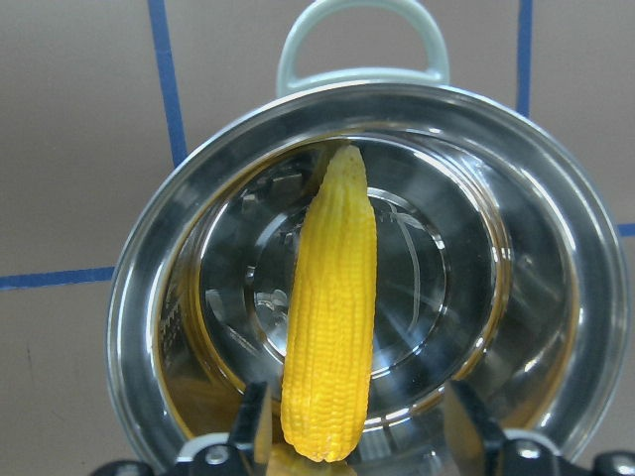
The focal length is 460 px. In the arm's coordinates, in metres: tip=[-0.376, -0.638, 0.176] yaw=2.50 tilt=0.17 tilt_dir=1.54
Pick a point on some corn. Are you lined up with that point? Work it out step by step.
Corn: at (331, 309)
Where the gripper would land: (327, 308)
Offset right in the image ≈ 0.002 m
Offset up in the image ≈ -0.001 m
Image right, in the arm's axes = (cos(yaw), sin(yaw)) = (cos(2.50), sin(2.50)) = (-0.801, 0.598)
Image up, in the arm's axes = (-sin(yaw), cos(yaw)) = (-0.598, -0.801)
Move = offset right · image right + offset up · image up = 0.002 · (-0.801, 0.598) + (-0.001) · (-0.598, -0.801) = (-0.001, 0.002) m
New position = tip + move = (-0.376, -0.638) + (-0.001, 0.002) = (-0.377, -0.636) m
Distance to move = √((-0.001)² + 0.002²) = 0.002 m
Lined up (within 0.02 m)? 0.002 < 0.02, so yes
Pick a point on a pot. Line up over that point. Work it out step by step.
Pot: at (503, 297)
Where the gripper would land: (327, 308)
Offset right in the image ≈ 0.109 m
Offset up in the image ≈ -0.007 m (measured in the arm's xy plane; from this camera angle, the point appears above the landing spot)
Image right, in the arm's axes = (cos(yaw), sin(yaw)) = (cos(2.50), sin(2.50)) = (-0.801, 0.598)
Image up, in the arm's axes = (-sin(yaw), cos(yaw)) = (-0.598, -0.801)
Move = offset right · image right + offset up · image up = 0.109 · (-0.801, 0.598) + (-0.007) · (-0.598, -0.801) = (-0.083, 0.071) m
New position = tip + move = (-0.376, -0.638) + (-0.083, 0.071) = (-0.459, -0.567) m
Distance to move = √((-0.083)² + 0.071²) = 0.109 m
Already lined up (within 0.02 m)? 0.109 ≥ 0.02, so no
